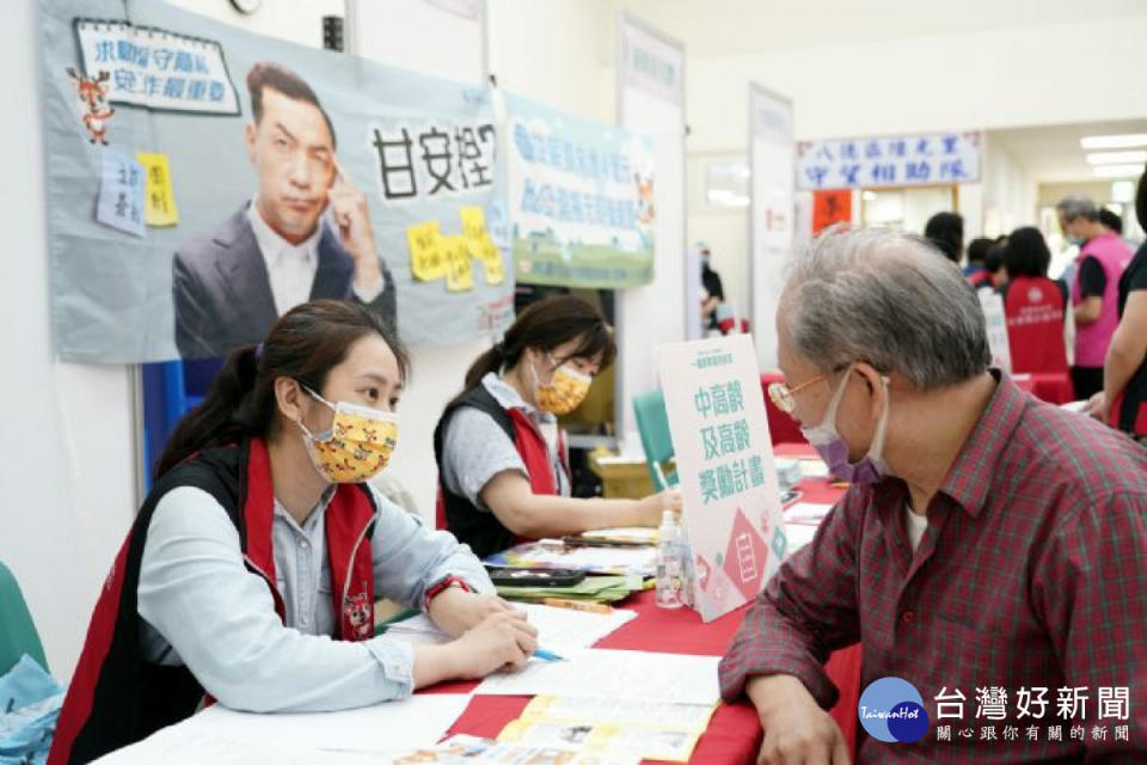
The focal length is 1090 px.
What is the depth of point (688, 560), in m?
1.985
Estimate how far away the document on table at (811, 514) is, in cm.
279.6
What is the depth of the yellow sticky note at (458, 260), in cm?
441.4
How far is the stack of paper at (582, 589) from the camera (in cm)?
203.9
